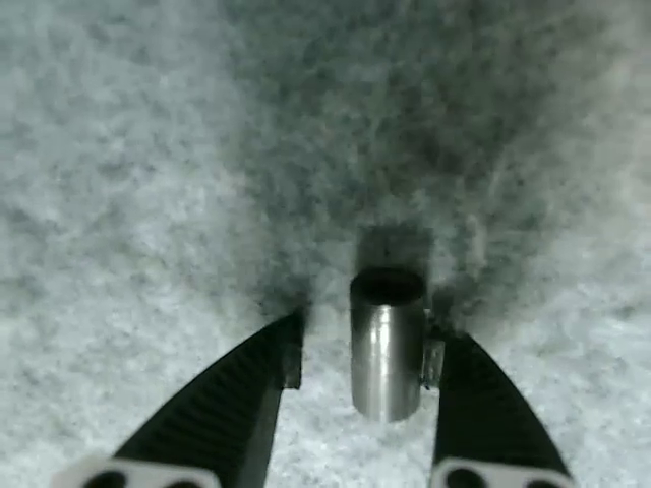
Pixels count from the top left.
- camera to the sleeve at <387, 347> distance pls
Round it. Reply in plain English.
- The distance from the camera to the sleeve at <387, 347> is 0.11 m.
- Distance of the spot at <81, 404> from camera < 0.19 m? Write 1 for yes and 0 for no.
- 1
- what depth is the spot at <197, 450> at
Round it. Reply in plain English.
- The distance from the camera to the spot at <197, 450> comes out to 0.08 m.
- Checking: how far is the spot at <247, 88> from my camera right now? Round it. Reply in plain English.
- In this image, the depth of the spot at <247, 88> is roughly 0.10 m.
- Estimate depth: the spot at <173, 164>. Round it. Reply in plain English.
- The distance between the lens and the spot at <173, 164> is 0.10 m.
